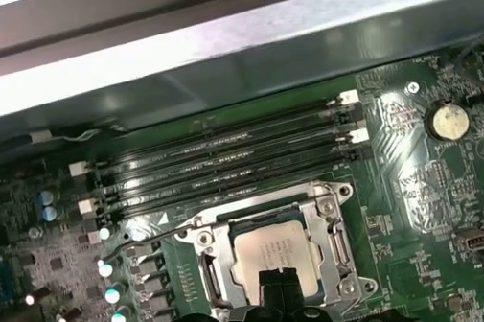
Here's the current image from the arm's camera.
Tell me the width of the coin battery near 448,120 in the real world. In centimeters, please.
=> 2.2 centimeters
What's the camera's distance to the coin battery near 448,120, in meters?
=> 0.208 meters
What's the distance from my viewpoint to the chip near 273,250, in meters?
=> 0.206 meters
